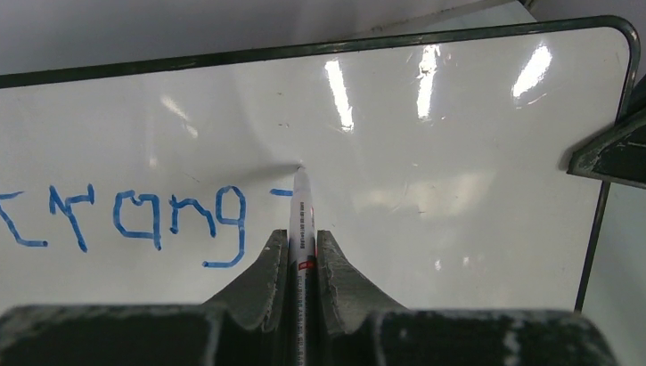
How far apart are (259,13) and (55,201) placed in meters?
0.340

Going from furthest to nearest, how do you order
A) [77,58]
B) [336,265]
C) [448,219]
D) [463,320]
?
[77,58] > [448,219] > [336,265] > [463,320]

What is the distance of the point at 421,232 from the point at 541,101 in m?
0.099

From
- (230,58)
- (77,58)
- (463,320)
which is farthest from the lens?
(77,58)

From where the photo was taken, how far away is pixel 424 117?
0.685ft

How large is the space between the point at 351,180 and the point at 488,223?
9.4cm

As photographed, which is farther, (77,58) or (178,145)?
(77,58)

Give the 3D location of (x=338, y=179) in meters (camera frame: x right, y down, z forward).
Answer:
(0.008, -0.002, 0.212)

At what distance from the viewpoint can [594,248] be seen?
0.858ft

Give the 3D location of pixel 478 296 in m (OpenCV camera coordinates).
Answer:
(0.104, 0.077, 0.259)

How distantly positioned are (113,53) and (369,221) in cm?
34.7

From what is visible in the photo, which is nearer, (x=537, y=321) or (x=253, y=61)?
(x=537, y=321)

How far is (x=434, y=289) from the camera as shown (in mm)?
250

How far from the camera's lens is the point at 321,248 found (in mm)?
118

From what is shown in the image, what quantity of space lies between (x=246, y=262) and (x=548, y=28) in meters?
0.206

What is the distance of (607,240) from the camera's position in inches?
17.35

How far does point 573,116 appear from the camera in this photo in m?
0.225

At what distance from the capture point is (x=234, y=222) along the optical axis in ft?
0.688

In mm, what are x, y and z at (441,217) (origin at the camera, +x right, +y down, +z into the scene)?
(71, 21, 232)

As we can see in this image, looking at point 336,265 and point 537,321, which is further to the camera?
point 336,265

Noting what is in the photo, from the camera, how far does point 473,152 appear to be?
22.1 cm

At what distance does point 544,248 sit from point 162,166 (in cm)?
24.1

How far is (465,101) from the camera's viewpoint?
21.0 cm
